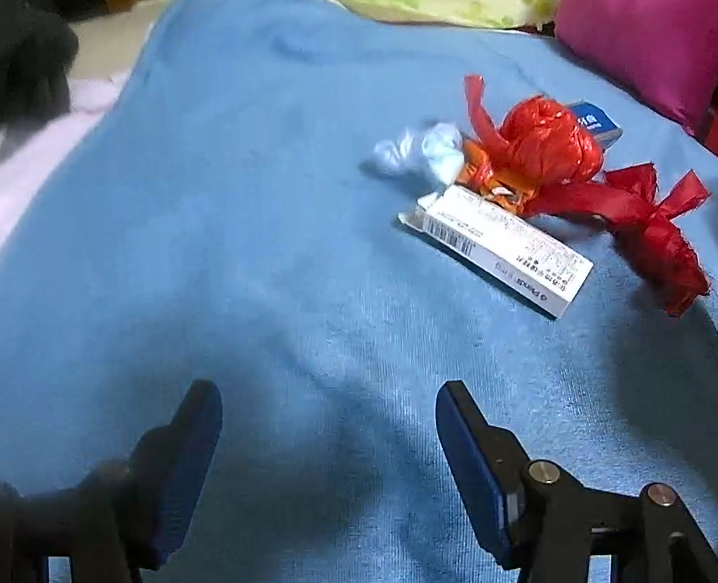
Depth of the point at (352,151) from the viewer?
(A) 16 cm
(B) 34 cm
B
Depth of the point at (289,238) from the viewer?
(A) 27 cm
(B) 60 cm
A
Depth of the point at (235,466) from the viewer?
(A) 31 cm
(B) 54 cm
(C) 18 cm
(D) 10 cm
C
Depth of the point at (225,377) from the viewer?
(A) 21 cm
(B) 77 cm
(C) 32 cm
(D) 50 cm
A
